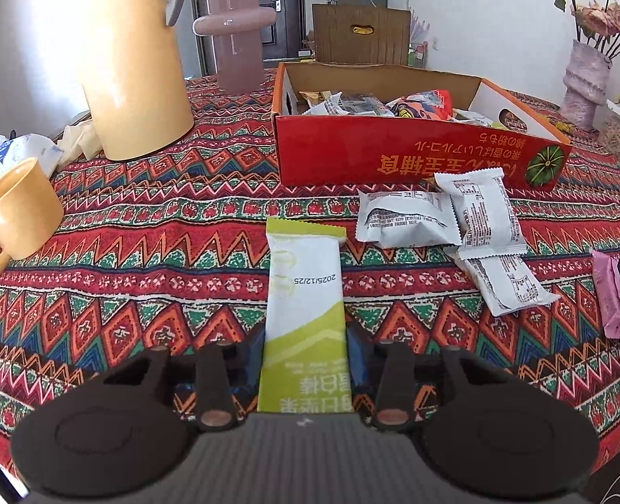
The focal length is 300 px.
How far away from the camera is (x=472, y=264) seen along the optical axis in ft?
0.613

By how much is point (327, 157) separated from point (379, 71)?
0.245 m

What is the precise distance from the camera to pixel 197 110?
16.66 inches

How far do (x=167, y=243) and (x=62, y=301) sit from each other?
0.104m

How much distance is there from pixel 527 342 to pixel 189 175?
1.056ft

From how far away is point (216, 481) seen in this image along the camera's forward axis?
3.9cm

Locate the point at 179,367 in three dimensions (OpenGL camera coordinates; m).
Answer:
(-0.044, -0.039, -0.091)

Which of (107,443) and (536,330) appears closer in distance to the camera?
(107,443)

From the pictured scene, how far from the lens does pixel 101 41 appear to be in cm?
21.2

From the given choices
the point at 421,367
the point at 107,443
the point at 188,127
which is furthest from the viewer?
the point at 188,127

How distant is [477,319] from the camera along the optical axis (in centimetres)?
17.0

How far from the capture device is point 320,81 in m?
0.387

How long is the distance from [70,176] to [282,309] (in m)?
0.396

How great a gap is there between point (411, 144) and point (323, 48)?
1046 mm

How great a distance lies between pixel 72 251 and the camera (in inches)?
8.57

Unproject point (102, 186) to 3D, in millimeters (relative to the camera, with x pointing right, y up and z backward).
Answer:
(-244, 79, -288)

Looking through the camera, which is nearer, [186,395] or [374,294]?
[186,395]

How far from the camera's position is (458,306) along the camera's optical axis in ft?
0.580

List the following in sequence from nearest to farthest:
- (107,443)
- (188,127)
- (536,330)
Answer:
(107,443), (536,330), (188,127)

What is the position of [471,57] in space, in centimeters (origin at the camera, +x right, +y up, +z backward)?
(83.6, 100.4, -115.1)

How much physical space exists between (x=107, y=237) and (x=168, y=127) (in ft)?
0.582

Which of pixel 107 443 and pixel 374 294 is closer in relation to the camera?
pixel 107 443

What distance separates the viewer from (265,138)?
340mm
